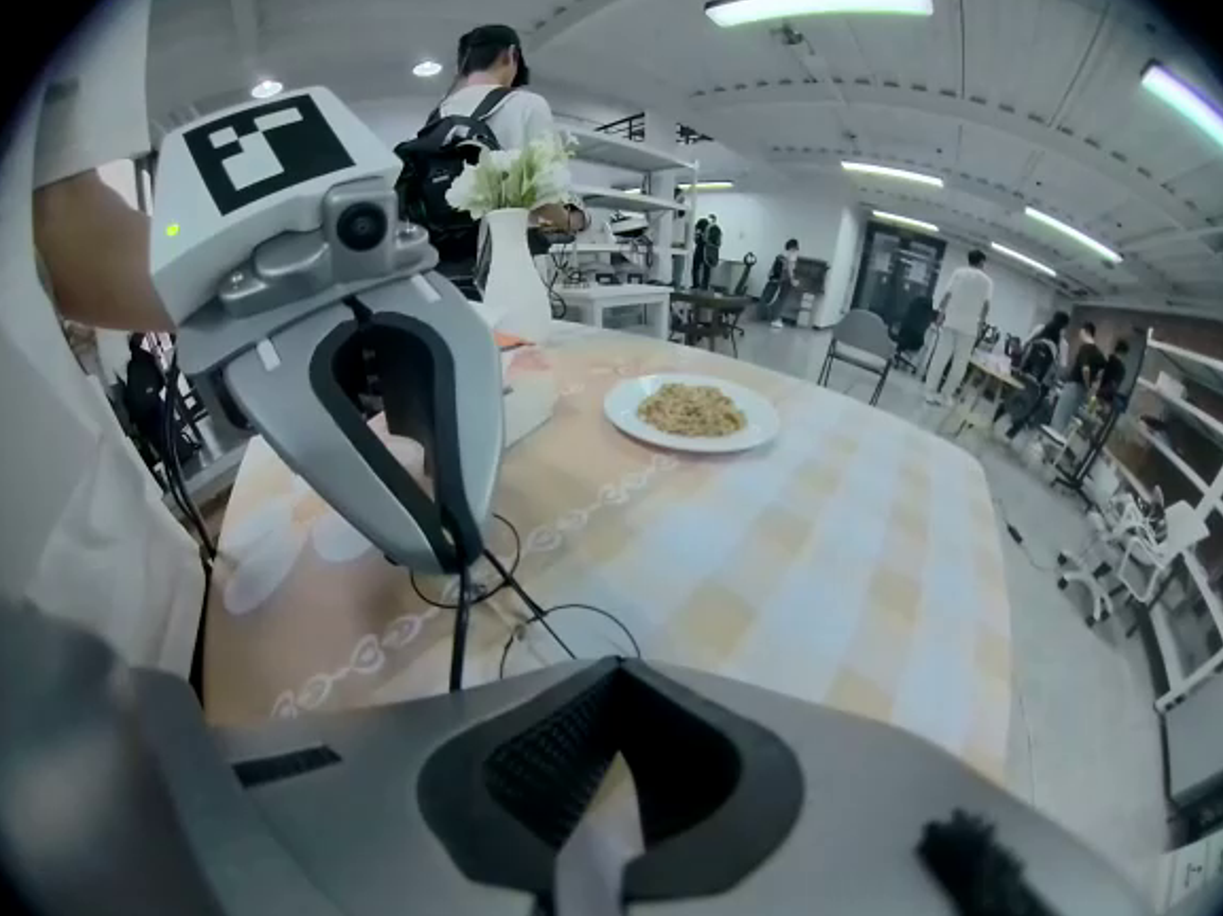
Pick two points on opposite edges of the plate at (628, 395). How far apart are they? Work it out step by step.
Physical size ~ 15.3 cm
Opposite edges: (604, 405), (779, 420)
Size in the image = sqrt((779 - 604)**2 + (420 - 405)**2) = 176 px
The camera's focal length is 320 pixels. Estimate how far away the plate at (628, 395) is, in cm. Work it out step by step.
Distance from the camera = focal length * physical size / size in the image = 320 * 15.3 / 176 = 27.8 cm
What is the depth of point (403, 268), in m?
0.093
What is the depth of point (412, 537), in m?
0.081
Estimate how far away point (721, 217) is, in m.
3.572
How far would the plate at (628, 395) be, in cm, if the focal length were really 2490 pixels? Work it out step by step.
Distance from the camera = focal length * physical size / size in the image = 2490 * 15.3 / 176 = 216.5 cm
